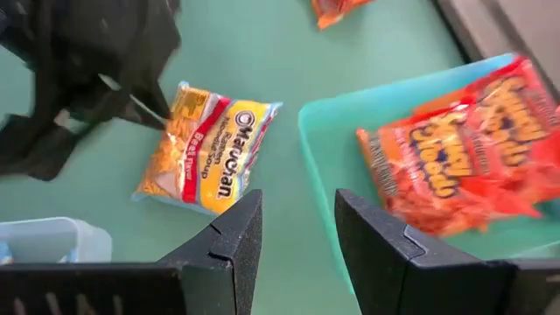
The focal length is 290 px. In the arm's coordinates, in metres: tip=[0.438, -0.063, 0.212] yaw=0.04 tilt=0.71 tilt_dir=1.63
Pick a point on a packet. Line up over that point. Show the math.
Packet: at (203, 158)
Where the gripper would land: (291, 241)
Error right in the picture ≈ -0.090 m
Error up in the picture ≈ 0.078 m
Picture right, in the arm's axes = (cos(yaw), sin(yaw)) = (cos(0.04), sin(0.04)) = (0.999, 0.040)
Picture up, in the arm's axes = (-sin(yaw), cos(yaw)) = (-0.040, 0.999)
Move = error right * picture right + error up * picture up = -0.090 * (0.999, 0.040) + 0.078 * (-0.040, 0.999) = (-0.093, 0.074) m
Target = tip + move = (0.438, -0.063) + (-0.093, 0.074) = (0.345, 0.011) m
Distance to move = sqrt((-0.093)^2 + 0.074^2) = 0.119 m
Lined up before moving (within 0.02 m)? 0.119 >= 0.02, so no
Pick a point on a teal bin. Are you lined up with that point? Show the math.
Teal bin: at (520, 236)
Where the gripper would land: (291, 241)
Error right in the picture ≈ 0.254 m
Error up in the picture ≈ 0.006 m
Picture right, in the arm's axes = (cos(yaw), sin(yaw)) = (cos(0.04), sin(0.04)) = (0.999, 0.040)
Picture up, in the arm's axes = (-sin(yaw), cos(yaw)) = (-0.040, 0.999)
Move = error right * picture right + error up * picture up = 0.254 * (0.999, 0.040) + 0.006 * (-0.040, 0.999) = (0.254, 0.016) m
Target = tip + move = (0.438, -0.063) + (0.254, 0.016) = (0.692, -0.047) m
Distance to move = sqrt(0.254^2 + 0.016^2) = 0.255 m
Lined up (within 0.02 m)? 0.255 >= 0.02, so no
